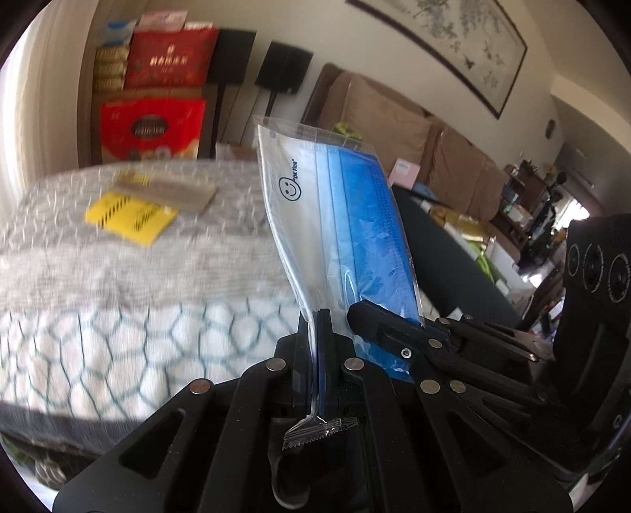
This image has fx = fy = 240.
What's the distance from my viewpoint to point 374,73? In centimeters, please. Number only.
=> 104.6
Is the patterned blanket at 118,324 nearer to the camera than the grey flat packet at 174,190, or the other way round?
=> patterned blanket
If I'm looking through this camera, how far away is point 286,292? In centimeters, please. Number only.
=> 24.2
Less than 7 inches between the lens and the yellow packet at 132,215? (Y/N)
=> N
